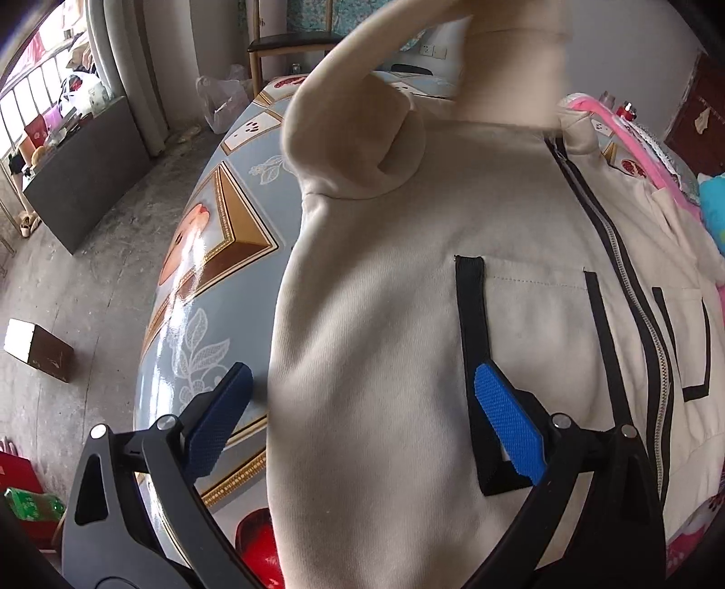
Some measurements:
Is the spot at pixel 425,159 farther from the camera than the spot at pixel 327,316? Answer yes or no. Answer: yes
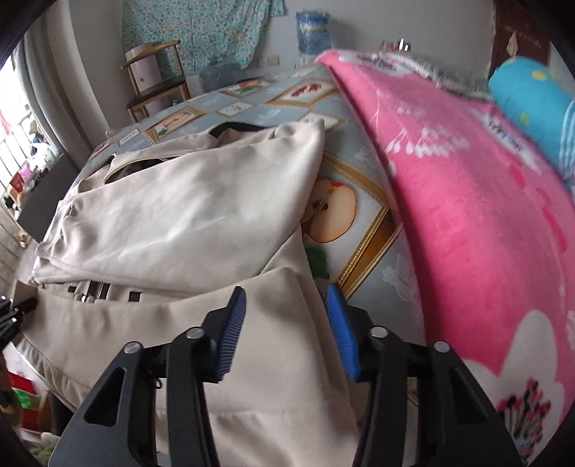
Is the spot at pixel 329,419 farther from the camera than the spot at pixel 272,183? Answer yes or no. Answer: no
